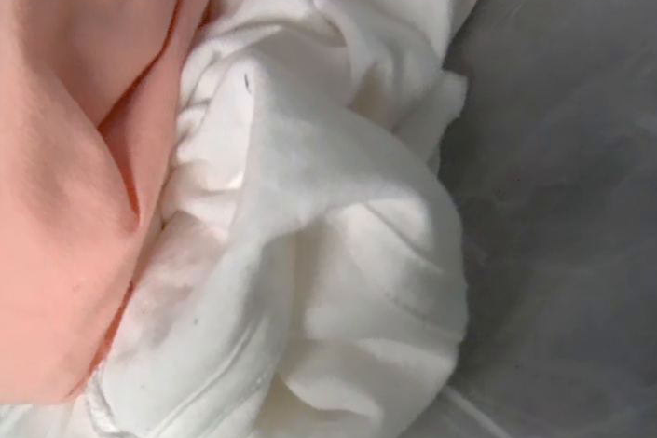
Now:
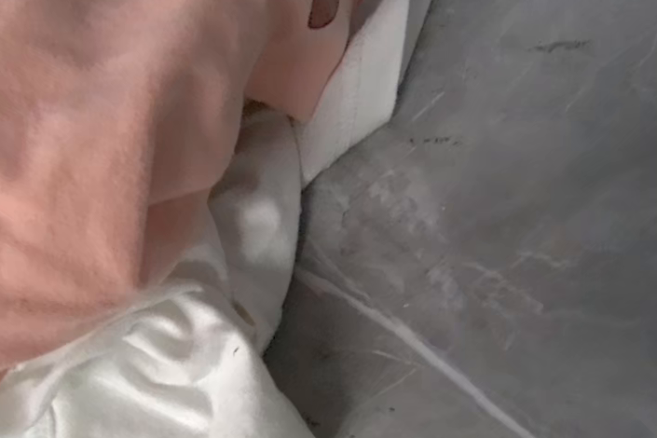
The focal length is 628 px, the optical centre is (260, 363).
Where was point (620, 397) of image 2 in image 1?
[575, 359]
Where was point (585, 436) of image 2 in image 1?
[535, 407]
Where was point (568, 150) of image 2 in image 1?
[514, 67]
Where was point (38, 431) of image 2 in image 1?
moved
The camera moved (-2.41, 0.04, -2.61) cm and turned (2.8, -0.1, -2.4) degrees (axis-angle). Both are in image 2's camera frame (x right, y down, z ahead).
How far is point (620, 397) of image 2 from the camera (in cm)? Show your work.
In image 1: (575, 359)
Lens distortion: small
With the camera's turn undone = (575, 359) rotated by (-2.8, 0.1, 2.4) degrees = (576, 403)
Disparity in x = 576 - 620 = -44 px
Pixels from centre = 576 - 260 = 316 px
Depth = (focal length * move right - pixels from centre * move ahead) / disparity = (628 * (-2.41) - 316 * (-2.61)) / (-44) = (-1513.48 - (-824.76)) / (-44) = -688.72 / (-44) = 15.7 cm
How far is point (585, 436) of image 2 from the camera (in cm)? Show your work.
In image 1: (535, 407)
Lens distortion: small
With the camera's turn undone = (535, 407) rotated by (-2.8, 0.1, 2.4) degrees = (535, 450)
Disparity in x = 535 - 585 = -50 px
Pixels from centre = 535 - 260 = 275 px
Depth = (focal length * move right - pixels from centre * move ahead) / disparity = (628 * (-2.41) - 275 * (-2.61)) / (-50) = (-1513.48 - (-717.75)) / (-50) = -795.73 / (-50) = 15.9 cm
